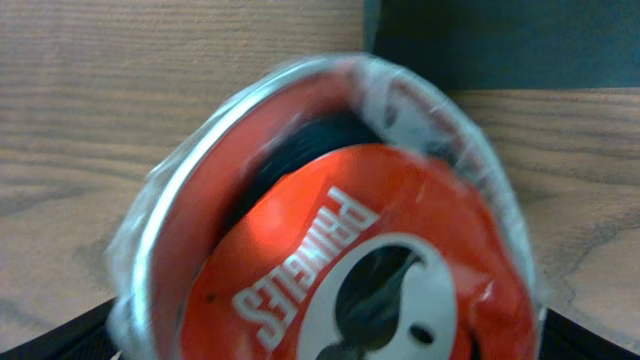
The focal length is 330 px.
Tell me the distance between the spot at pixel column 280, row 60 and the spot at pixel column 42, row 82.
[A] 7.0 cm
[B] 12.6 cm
[B] 12.6 cm
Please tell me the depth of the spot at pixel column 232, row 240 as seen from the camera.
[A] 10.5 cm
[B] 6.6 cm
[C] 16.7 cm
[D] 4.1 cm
[B] 6.6 cm
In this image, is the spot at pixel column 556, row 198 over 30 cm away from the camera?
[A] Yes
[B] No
[B] No
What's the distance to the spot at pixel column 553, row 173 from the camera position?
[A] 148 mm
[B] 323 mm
[A] 148 mm
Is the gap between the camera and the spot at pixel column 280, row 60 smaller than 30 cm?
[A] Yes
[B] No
[A] Yes
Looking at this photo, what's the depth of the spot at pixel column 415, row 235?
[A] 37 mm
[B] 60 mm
[B] 60 mm
